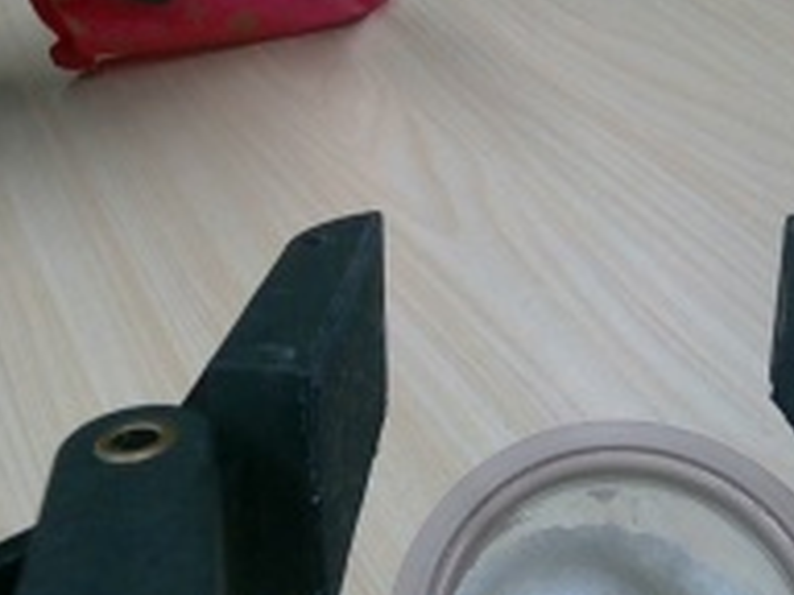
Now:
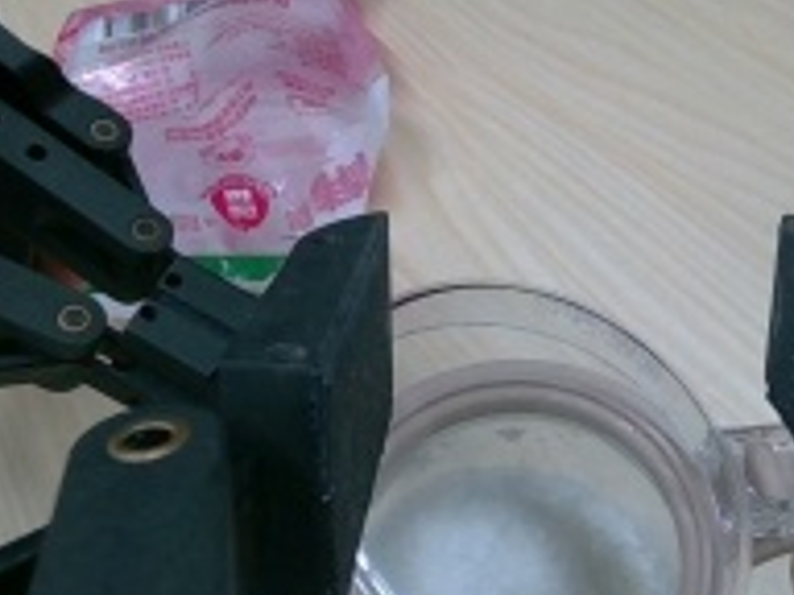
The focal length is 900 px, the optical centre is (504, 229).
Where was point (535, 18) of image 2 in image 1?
[589, 24]
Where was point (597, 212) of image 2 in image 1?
[662, 233]
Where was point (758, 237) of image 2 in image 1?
out of view
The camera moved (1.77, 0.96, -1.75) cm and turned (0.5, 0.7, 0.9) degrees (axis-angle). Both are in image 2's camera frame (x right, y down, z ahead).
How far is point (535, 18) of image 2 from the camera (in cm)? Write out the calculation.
Match in image 1: (589, 24)
Lens distortion: small
Without the rotation = (589, 24) rotated by (-0.5, -0.7, -0.9) degrees = (575, 31)
Parallax in x = 575 - 535 = 40 px
Pixels from centre = 575 - 504 = 71 px
Depth = (focal length * move right - pixels from centre * move ahead) / parallax = (900 * 1.77 - 71 * (-1.75)) / 40 = (1593 - (-124.25)) / 40 = 1717.25 / 40 = 42.9 cm
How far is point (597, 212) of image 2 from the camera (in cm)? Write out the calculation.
Match in image 1: (662, 233)
Lens distortion: small
Without the rotation = (662, 233) rotated by (-0.5, -0.7, -0.9) degrees = (651, 238)
Parallax in x = 651 - 597 = 54 px
Pixels from centre = 651 - 504 = 147 px
Depth = (focal length * move right - pixels from centre * move ahead) / parallax = (900 * 1.77 - 147 * (-1.75)) / 54 = (1593 - (-257.25)) / 54 = 1850.25 / 54 = 34.3 cm
